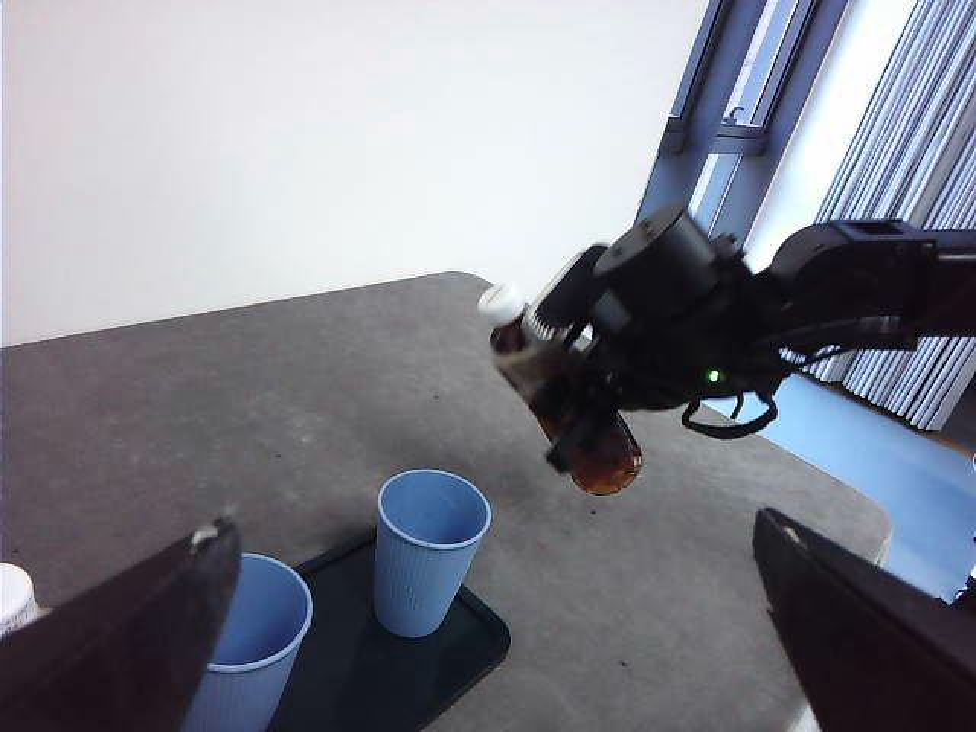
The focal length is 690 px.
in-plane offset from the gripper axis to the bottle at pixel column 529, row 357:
2.1 cm to the right, 9.6 cm down.
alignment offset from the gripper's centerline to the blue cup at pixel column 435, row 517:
5.2 cm to the left, 23.5 cm down.
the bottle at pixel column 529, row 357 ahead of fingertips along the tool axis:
36.1 cm.
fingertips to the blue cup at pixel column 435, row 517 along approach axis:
37.0 cm.
